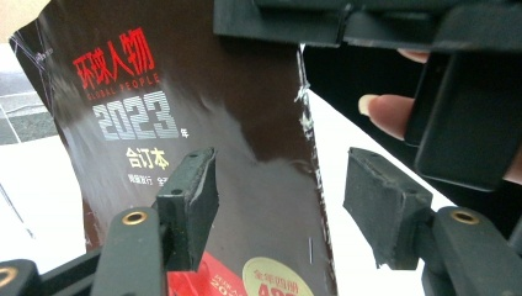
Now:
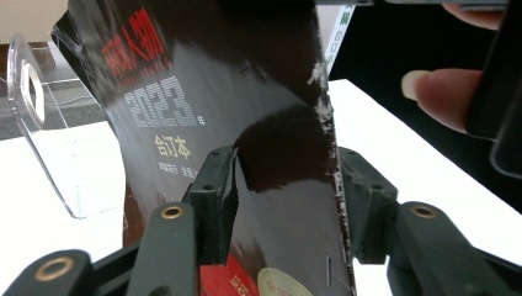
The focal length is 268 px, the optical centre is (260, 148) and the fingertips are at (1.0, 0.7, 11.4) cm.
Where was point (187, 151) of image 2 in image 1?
[165, 162]
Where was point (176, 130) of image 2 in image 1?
[154, 142]
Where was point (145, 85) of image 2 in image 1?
[123, 98]
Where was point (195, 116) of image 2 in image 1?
[178, 129]
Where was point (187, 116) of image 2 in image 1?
[170, 128]
